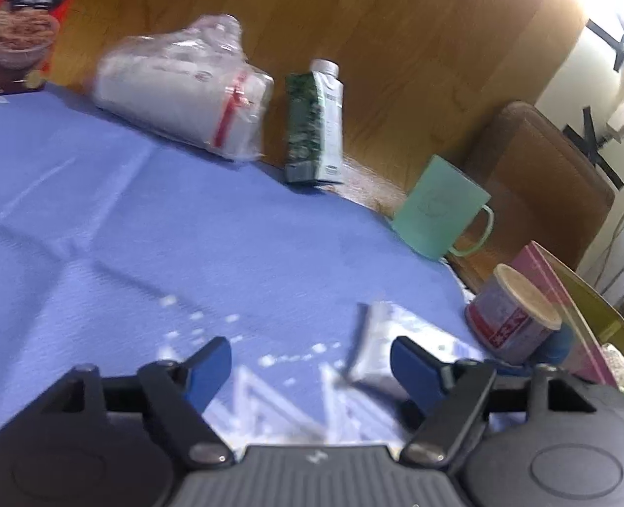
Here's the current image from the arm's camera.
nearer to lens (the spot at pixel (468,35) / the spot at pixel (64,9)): spot at pixel (64,9)
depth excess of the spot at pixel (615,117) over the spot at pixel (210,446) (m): 0.34
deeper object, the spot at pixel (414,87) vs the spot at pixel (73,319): spot at pixel (414,87)
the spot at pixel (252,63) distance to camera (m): 0.37
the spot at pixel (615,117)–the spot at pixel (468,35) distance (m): 0.30
